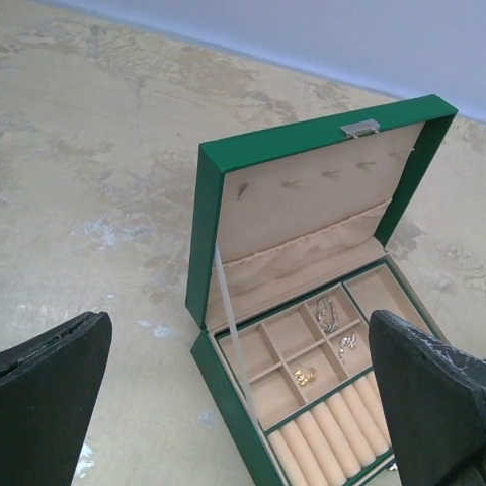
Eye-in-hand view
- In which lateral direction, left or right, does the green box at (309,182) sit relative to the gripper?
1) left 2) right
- 2) right
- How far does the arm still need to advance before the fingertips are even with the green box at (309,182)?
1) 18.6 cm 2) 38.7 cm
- 1) 18.6 cm
